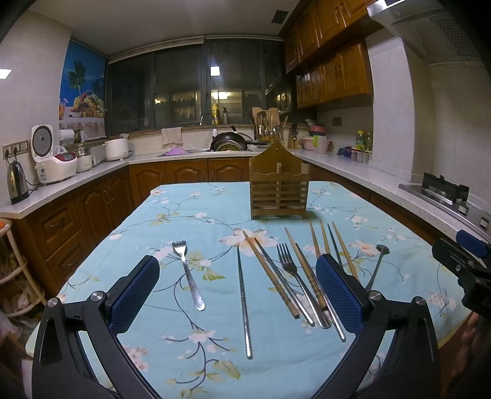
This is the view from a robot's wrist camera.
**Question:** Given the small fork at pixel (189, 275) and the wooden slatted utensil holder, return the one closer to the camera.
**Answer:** the small fork

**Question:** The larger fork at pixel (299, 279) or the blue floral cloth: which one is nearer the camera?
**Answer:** the larger fork

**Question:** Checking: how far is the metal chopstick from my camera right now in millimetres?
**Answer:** about 229 millimeters

